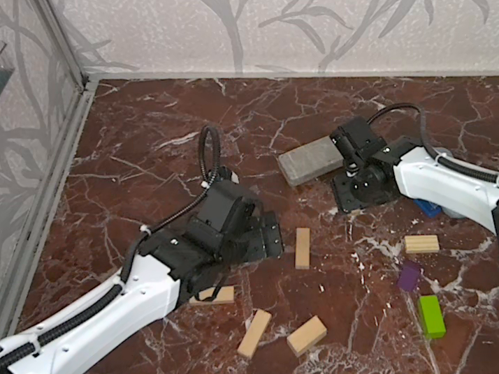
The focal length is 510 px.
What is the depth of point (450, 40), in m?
1.22
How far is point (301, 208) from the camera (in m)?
1.01
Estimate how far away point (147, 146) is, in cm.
111.0
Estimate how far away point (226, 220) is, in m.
0.65
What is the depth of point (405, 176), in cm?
69.4
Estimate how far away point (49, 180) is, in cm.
111.4
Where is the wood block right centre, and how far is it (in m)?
(414, 243), 0.958 m
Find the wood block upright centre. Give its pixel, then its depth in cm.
(304, 256), 94.0 cm
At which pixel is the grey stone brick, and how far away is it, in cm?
(322, 155), 105.4 cm
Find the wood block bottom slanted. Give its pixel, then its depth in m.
(262, 318), 0.867 m
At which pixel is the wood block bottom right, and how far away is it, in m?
(314, 330), 0.838 m
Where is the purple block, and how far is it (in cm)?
(409, 277), 91.6 cm
